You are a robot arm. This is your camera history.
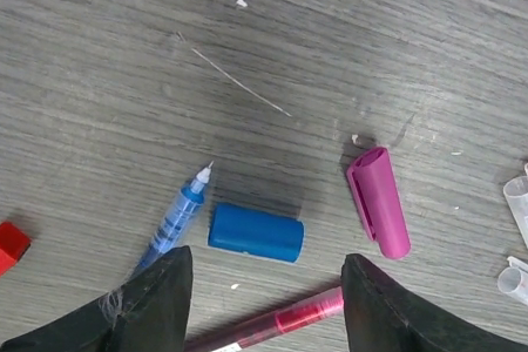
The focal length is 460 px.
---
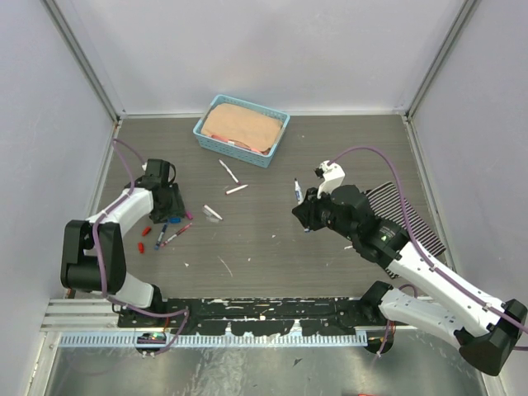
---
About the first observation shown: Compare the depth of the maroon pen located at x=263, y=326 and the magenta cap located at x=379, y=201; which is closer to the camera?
magenta cap
